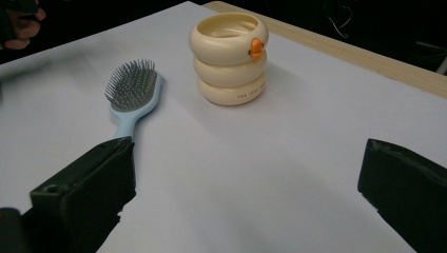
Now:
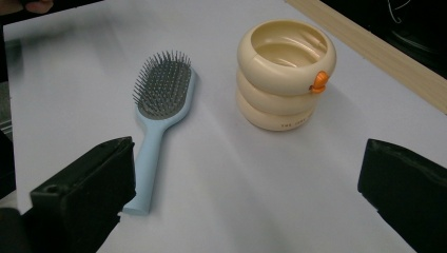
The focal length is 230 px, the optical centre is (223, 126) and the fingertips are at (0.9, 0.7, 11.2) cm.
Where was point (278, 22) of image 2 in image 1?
[219, 17]
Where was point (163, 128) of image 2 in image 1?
[135, 118]
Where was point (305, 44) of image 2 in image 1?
[244, 31]
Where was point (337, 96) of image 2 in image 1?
[286, 74]
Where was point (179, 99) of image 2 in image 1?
[147, 93]
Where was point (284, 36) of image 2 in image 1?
[226, 28]
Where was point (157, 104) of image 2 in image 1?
[128, 100]
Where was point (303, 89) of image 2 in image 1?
[243, 55]
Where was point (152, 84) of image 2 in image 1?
[122, 85]
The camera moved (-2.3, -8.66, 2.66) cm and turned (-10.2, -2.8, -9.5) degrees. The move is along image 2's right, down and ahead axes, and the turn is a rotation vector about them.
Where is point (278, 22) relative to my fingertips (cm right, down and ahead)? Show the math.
In image 1: (219, 17)
Lens distortion: small
Corrected for the turn = (219, 17) rotated by (10.2, 2.8, 9.5) degrees = (254, -37)
Disparity in y = -37 - 22 = -59 px
Pixels from centre = -37 - 126 = -163 px
Depth = (focal length * move down - pixels from centre * move ahead) / disparity = (230 * (-8.66) - (-163) * 2.66) / (-59) = (-1991.8 - (-433.58)) / (-59) = -1558.22 / (-59) = 26.4 cm
Right of the camera = (x - centre x) * depth / focal length = (278 - 223) * 26.4 / 230 = 6.3 cm
Down from the camera = (y - centre y) * depth / focal length = (22 - 126) * 26.4 / 230 = -11.9 cm
Offset = (right, down, depth) - fingertips = (6.3, -11.9, 26.4) - (0.9, 0.7, 11.2) = (5.4, -12.6, 15.2) cm
If I closed now, would that point be between the fingertips? no
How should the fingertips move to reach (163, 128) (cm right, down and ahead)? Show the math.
In image 1: (135, 118)
Lens distortion: small
Corrected for the turn = (135, 118) rotated by (10.2, 2.8, 9.5) degrees = (151, 63)
Disparity in y = 63 - 128 = -65 px
Pixels from centre = 63 - 126 = -63 px
Depth = (focal length * move down - pixels from centre * move ahead) / disparity = (230 * (-8.66) - (-63) * 2.66) / (-65) = (-1991.8 - (-167.58)) / (-65) = -1824.22 / (-65) = 28.1 cm
Right of the camera = (x - centre x) * depth / focal length = (163 - 223) * 28.1 / 230 = -7.3 cm
Down from the camera = (y - centre y) * depth / focal length = (128 - 126) * 28.1 / 230 = 0.2 cm
Offset = (right, down, depth) - fingertips = (-7.3, 0.2, 28.1) - (0.9, 0.7, 11.2) = (-8.2, -0.5, 16.9) cm
If I closed now, would that point be between the fingertips? no
